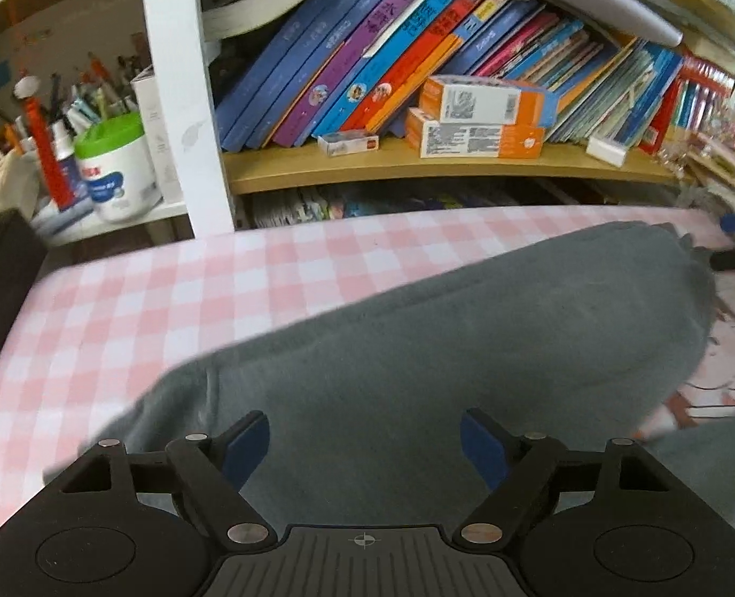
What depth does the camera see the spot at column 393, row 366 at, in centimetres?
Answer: 22.8 centimetres or so.
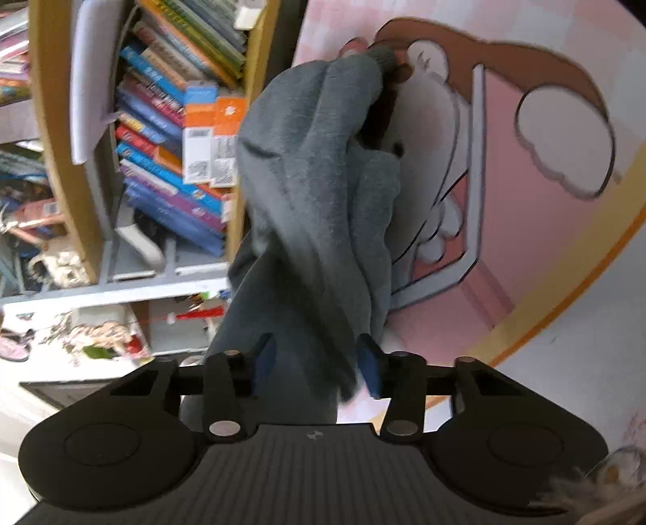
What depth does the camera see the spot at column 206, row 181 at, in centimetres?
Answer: 41.1 centimetres or so.
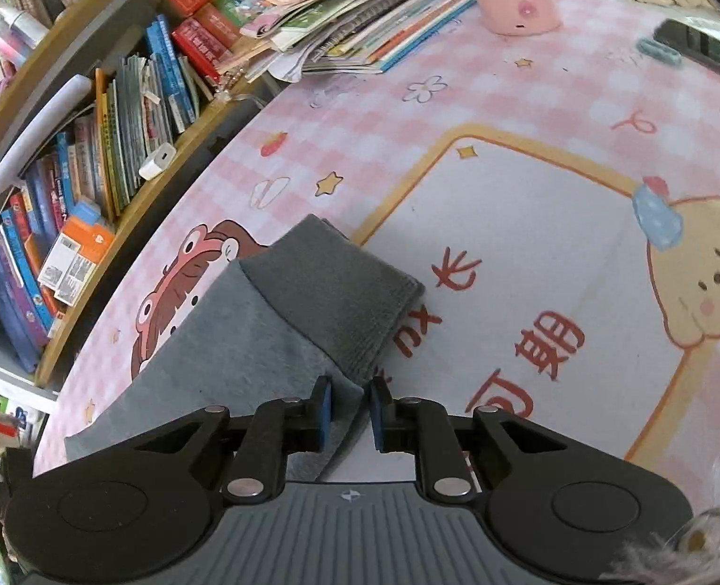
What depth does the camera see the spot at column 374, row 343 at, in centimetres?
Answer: 14.9 centimetres or so.
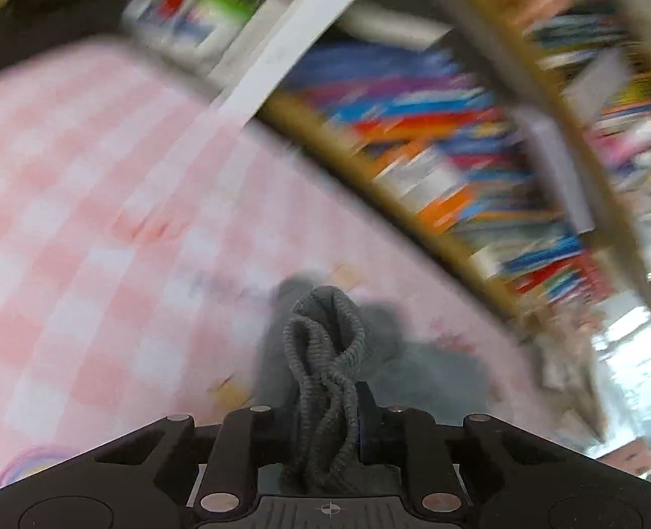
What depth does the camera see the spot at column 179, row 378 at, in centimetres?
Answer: 20.7 centimetres or so.
